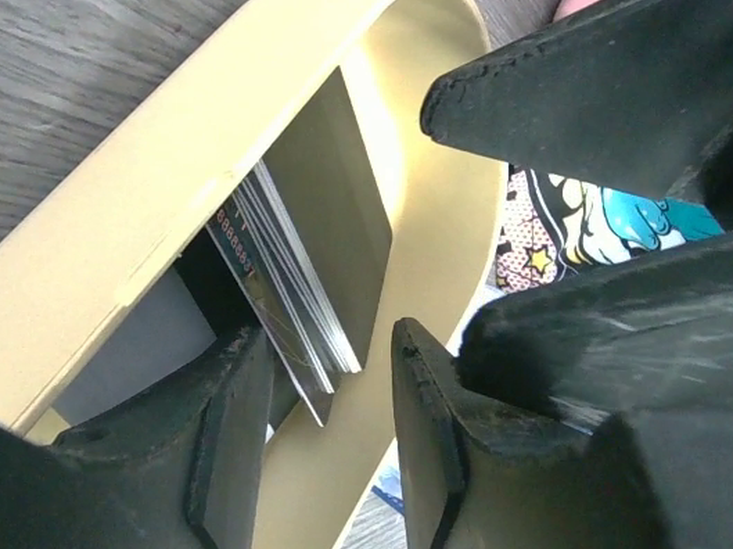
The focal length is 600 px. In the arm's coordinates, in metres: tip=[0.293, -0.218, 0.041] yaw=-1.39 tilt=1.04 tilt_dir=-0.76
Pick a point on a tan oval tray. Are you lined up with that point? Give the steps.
Tan oval tray: pixel (97, 266)
Where the gripper would land, going straight down: (302, 319)
Error right in the picture: about -0.062 m
Error up in the picture: about 0.036 m
Picture right, in the arm's axes = (cos(yaw), sin(yaw)) = (cos(-1.39), sin(-1.39)) = (0.180, -0.984)
Picture up, in the arm's axes = (-sin(yaw), cos(yaw)) = (0.984, 0.180)
Move = error right * picture right + error up * picture up = -0.062 * (0.180, -0.984) + 0.036 * (0.984, 0.180) = (0.024, 0.067) m
Target = tip + move = (0.293, -0.218) + (0.024, 0.067) = (0.317, -0.151) m
Length of the move = sqrt(0.024^2 + 0.067^2) = 0.071 m
Lined up (within 0.02 m)? 0.071 >= 0.02, so no
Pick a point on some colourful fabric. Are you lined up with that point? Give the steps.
Colourful fabric: pixel (582, 232)
Where the gripper would land, going straight down: (302, 319)
Error right in the picture: about 0.222 m
Error up in the picture: about -0.029 m (as if seen from straight overhead; perspective puts the point's pixel above the landing spot)
Picture right, in the arm's axes = (cos(yaw), sin(yaw)) = (cos(-1.39), sin(-1.39)) = (0.180, -0.984)
Picture up, in the arm's axes = (-sin(yaw), cos(yaw)) = (0.984, 0.180)
Move = error right * picture right + error up * picture up = 0.222 * (0.180, -0.984) + (-0.029) * (0.984, 0.180) = (0.011, -0.224) m
Target = tip + move = (0.293, -0.218) + (0.011, -0.224) = (0.304, -0.442) m
Length of the move = sqrt(0.011^2 + (-0.224)^2) = 0.224 m
Lined up (within 0.02 m)? 0.224 >= 0.02, so no
